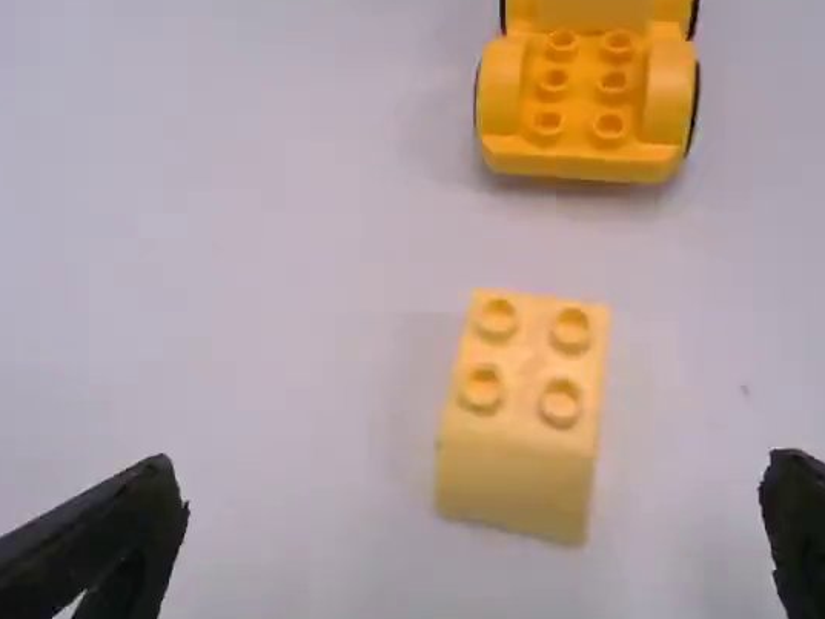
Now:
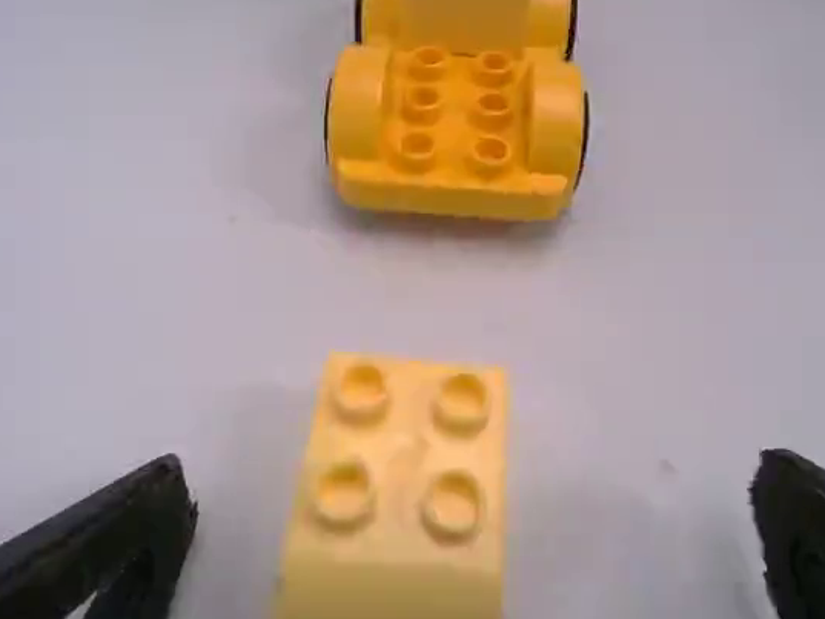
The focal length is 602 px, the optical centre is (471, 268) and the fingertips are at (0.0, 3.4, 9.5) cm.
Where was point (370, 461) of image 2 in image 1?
[502, 366]
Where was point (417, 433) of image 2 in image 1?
[537, 349]
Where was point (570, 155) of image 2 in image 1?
[680, 127]
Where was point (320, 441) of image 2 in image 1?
[466, 350]
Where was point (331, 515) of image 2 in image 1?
[474, 400]
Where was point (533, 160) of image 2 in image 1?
[646, 132]
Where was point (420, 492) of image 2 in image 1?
[538, 390]
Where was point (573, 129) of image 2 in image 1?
[682, 104]
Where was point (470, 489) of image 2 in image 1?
[575, 391]
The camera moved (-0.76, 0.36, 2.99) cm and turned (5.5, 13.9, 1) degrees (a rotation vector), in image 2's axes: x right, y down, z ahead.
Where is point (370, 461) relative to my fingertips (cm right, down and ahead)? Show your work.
In image 1: (502, 366)
Lens distortion: small
Corrected for the turn = (502, 366) rotated by (-5.5, -13.9, -1) degrees = (356, 430)
Disparity in y = 430 - 461 = -31 px
Pixels from centre = 430 - 268 = 162 px
Depth = (focal length × move down - pixels from centre × move ahead) / disparity = (602 × 0.36 - 162 × 2.99) / (-31) = (216.72 - 484.38) / (-31) = -267.66 / (-31) = 8.6 cm
Right of the camera = (x - centre x) × depth / focal length = (370 - 471) × 8.6 / 602 = -1.4 cm
Down from the camera = (y - centre y) × depth / focal length = (461 - 268) × 8.6 / 602 = 2.8 cm
From the fingertips = (right, down, depth) - fingertips = (-1.4, 2.8, 8.6) - (0.0, 3.4, 9.5) = (-1.4, -0.6, -0.9) cm
Between the fingers? yes
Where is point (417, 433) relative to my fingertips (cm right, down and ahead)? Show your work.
In image 1: (537, 349)
Lens distortion: small
Corrected for the turn = (537, 349) rotated by (-5.5, -13.9, -1) degrees = (392, 409)
Disparity in x = 392 - 417 = -25 px
Pixels from centre = 392 - 471 = -79 px
Depth = (focal length × move right - pixels from centre × move ahead) / disparity = (602 × (-0.76) - (-79) × 2.99) / (-25) = (-457.52 - (-236.21)) / (-25) = -221.31 / (-25) = 8.9 cm
Right of the camera = (x - centre x) × depth / focal length = (417 - 471) × 8.9 / 602 = -0.8 cm
Down from the camera = (y - centre y) × depth / focal length = (433 - 268) × 8.9 / 602 = 2.4 cm
From the fingertips = (right, down, depth) - fingertips = (-0.8, 2.4, 8.9) - (0.0, 3.4, 9.5) = (-0.8, -1.0, -0.6) cm
Between the fingers? maybe
